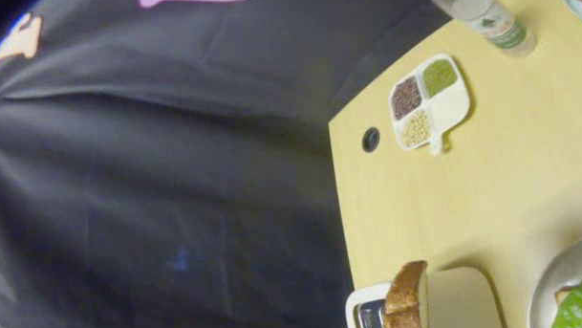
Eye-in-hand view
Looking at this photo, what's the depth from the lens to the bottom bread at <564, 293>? 213 mm
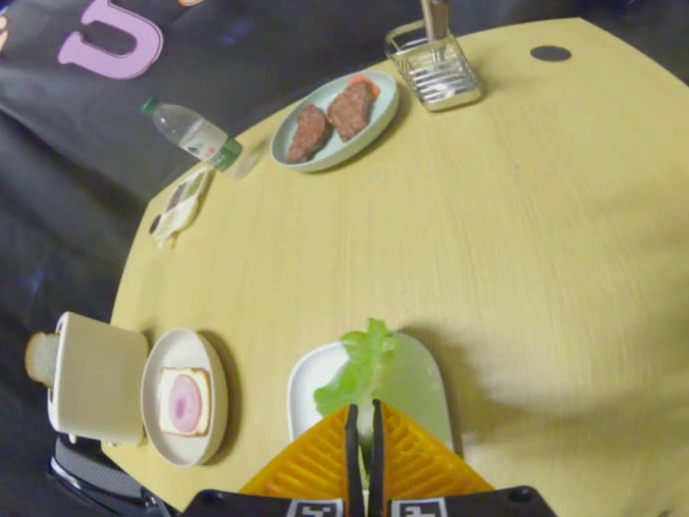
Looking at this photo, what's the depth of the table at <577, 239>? 214 mm
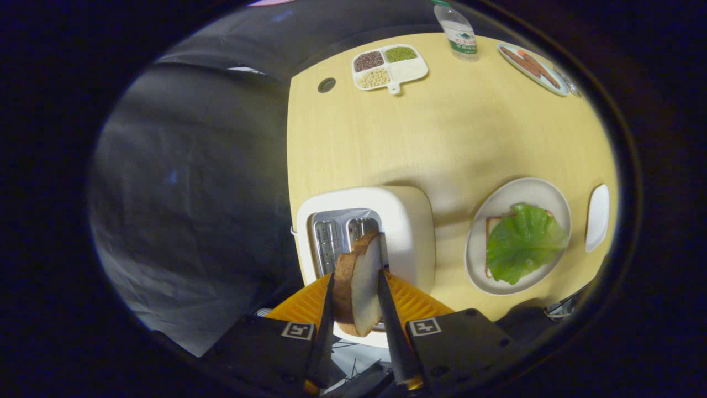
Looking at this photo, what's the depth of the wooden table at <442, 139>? 264 mm
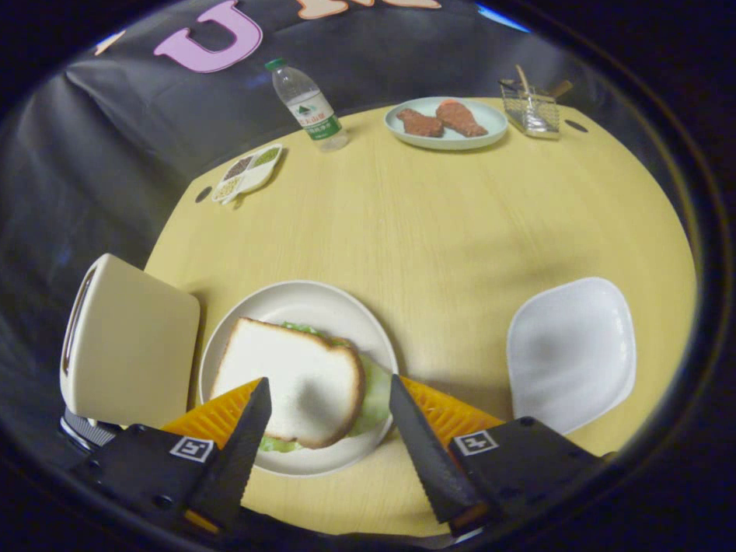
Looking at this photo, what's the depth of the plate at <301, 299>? 247 mm
